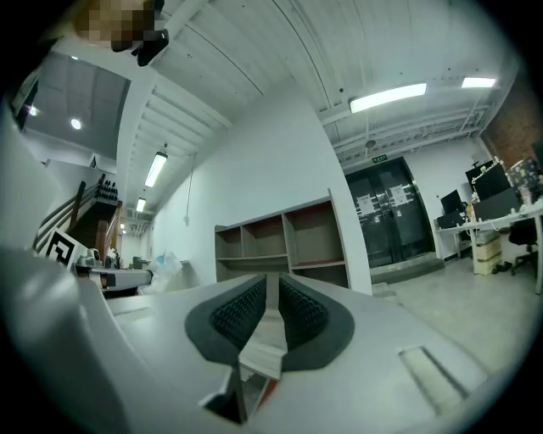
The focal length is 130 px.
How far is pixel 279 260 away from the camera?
2.462 feet

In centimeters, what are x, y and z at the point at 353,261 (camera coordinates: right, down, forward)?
(41.4, 23.5, 56.2)

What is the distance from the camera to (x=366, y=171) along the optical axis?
104.63 inches

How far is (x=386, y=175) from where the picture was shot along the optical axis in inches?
93.98

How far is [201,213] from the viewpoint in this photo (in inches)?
58.09

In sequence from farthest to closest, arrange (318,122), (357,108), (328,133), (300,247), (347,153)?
(347,153), (328,133), (357,108), (318,122), (300,247)

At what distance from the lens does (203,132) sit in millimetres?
1738

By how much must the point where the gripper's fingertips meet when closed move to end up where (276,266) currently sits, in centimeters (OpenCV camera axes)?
(3.8, 26.4, 64.8)

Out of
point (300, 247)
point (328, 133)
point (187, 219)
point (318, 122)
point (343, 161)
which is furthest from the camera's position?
point (343, 161)

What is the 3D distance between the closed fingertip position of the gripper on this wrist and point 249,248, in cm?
74.0

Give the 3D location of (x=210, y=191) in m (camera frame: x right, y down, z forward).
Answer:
(-0.719, -0.285, 1.440)

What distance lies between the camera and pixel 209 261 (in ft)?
4.000

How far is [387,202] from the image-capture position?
2341 millimetres

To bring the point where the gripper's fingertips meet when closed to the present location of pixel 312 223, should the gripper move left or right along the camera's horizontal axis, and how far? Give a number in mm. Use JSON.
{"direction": "right", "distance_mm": 234}

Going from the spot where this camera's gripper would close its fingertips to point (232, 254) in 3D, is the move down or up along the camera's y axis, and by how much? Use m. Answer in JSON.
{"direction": "down", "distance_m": 0.260}

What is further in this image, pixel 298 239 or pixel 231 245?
pixel 231 245

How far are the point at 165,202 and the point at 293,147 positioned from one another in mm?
3612

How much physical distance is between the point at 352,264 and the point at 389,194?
299.1 cm

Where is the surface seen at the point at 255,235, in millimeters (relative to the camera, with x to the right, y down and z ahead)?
(-107, 142, 887)

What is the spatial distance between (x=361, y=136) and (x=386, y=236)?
2.163 metres

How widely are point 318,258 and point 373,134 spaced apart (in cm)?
259.2

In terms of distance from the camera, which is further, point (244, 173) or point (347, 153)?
point (347, 153)

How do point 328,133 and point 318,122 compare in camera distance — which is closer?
point 318,122

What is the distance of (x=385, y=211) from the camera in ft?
7.684

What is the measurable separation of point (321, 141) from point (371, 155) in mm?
2465

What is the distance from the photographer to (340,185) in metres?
0.668

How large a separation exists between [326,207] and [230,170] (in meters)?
1.055
